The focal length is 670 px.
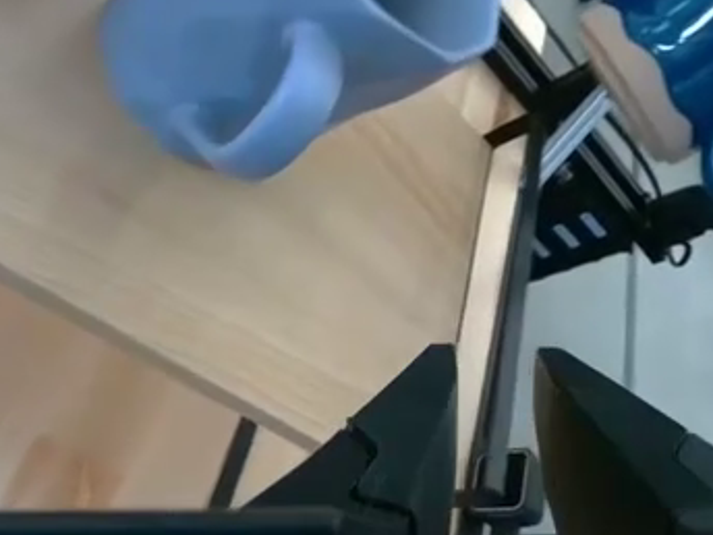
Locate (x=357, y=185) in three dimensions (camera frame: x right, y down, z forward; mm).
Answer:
(1, -35, 288)

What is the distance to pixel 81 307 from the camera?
191 mm

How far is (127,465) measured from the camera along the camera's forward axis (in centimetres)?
35.2

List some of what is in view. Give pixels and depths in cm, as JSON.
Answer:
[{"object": "pale mug", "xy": [295, 3], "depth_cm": 15.7}]

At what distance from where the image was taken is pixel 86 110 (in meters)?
0.210

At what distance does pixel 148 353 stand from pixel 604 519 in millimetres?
159

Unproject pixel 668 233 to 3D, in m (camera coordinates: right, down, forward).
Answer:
(0.401, -0.044, 0.821)

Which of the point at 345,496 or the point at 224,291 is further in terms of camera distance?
the point at 224,291

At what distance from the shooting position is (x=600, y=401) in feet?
0.263

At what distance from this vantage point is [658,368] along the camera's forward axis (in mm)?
2262

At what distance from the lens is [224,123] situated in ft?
0.628

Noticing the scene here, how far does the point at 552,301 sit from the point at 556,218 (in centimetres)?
117.9

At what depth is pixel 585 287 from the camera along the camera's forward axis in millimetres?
2131

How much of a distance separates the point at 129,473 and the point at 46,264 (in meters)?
0.196

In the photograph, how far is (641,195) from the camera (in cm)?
83.1

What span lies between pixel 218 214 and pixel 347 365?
0.071m

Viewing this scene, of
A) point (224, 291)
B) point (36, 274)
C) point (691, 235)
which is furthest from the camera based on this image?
point (691, 235)

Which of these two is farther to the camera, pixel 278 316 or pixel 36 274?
pixel 278 316
